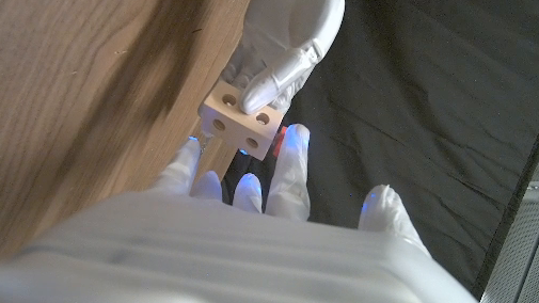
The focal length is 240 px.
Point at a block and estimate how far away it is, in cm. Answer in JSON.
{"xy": [240, 123], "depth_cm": 19.2}
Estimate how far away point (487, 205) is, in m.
0.720
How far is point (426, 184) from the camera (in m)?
0.728
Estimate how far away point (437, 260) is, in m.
0.707
